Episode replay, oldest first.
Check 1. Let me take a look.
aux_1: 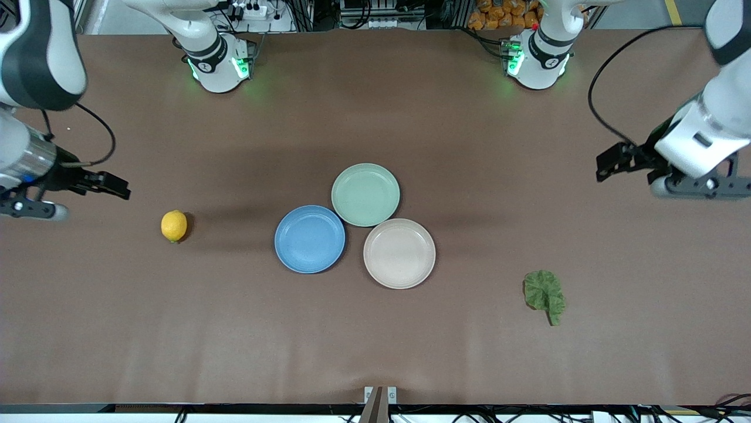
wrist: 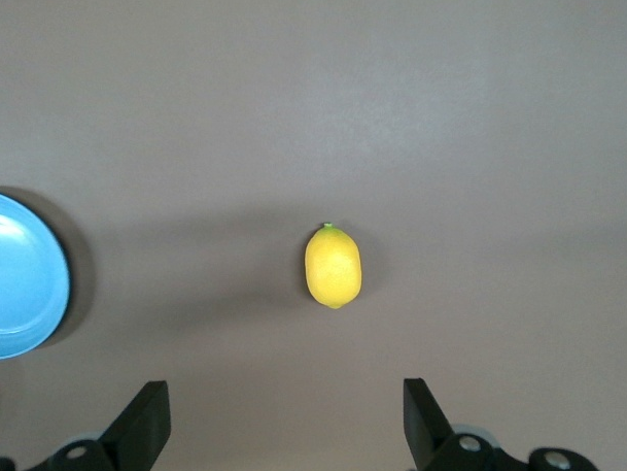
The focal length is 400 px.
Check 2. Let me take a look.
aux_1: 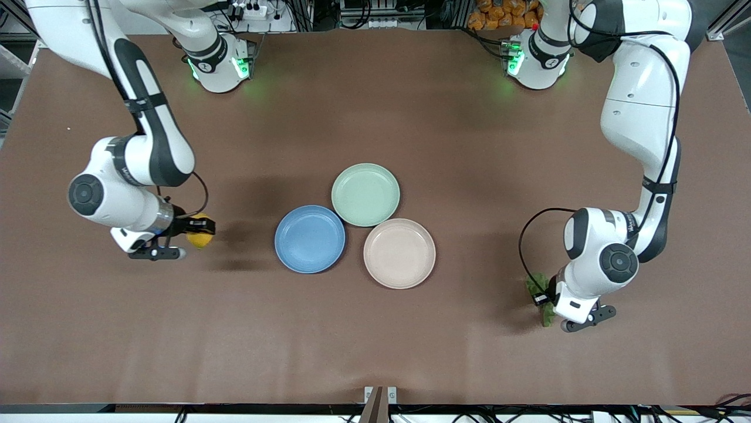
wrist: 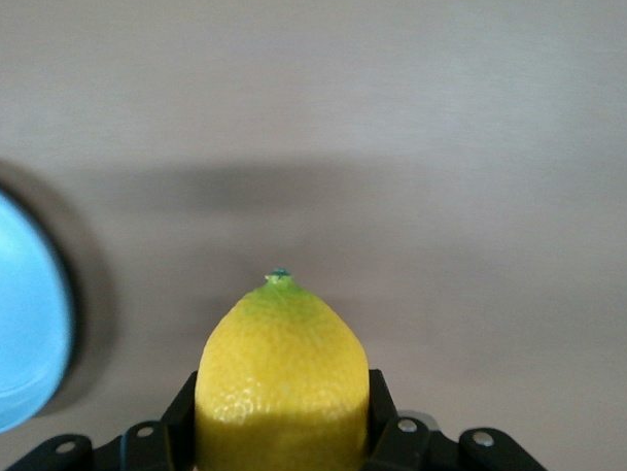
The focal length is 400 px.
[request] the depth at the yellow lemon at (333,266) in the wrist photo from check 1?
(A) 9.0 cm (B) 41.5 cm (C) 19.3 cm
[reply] (B)
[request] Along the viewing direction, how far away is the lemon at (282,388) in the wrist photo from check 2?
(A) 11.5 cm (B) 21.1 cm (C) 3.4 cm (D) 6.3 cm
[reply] (A)
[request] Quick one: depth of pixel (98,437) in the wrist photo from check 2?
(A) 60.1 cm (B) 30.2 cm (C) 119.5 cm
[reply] (B)
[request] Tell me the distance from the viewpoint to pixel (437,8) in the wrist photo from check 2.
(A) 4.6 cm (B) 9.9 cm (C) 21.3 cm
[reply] (C)
